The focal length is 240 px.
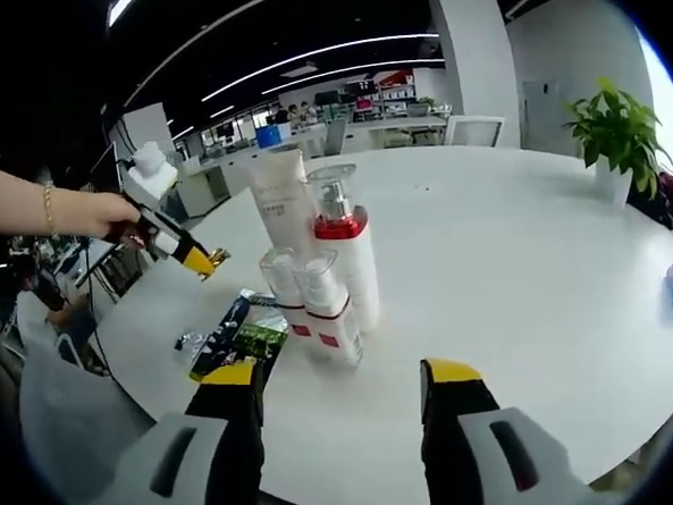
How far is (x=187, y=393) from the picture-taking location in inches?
7.95

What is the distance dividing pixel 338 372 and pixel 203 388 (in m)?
0.15

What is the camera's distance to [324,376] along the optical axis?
0.20 metres

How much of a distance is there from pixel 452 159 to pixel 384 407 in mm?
804

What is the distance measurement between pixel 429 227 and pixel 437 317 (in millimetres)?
194

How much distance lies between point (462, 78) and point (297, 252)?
2.62 metres

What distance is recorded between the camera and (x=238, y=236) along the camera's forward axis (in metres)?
0.53

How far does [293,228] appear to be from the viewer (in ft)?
0.65

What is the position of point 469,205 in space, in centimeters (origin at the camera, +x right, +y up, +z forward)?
(26.4, 9.4, 41.9)

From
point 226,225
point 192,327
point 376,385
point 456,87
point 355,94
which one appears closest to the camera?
point 376,385

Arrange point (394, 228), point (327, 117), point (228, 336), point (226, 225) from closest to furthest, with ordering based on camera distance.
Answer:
point (228, 336), point (394, 228), point (226, 225), point (327, 117)

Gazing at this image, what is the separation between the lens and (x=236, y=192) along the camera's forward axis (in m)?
2.90

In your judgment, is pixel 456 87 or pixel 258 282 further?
pixel 456 87

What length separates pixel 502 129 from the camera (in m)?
0.94

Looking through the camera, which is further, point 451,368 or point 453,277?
point 453,277

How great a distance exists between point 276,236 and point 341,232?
0.217ft

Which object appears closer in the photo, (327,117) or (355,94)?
(355,94)

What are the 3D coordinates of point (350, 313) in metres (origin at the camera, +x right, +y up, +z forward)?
(0.010, -0.048, 0.181)

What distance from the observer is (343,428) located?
0.16 m

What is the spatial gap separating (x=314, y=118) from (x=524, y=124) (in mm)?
4275

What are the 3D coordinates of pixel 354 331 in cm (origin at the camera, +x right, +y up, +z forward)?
(1.5, -6.7, 19.4)

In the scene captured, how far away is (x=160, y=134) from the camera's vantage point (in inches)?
119.88

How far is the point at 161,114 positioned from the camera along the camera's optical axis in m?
2.96
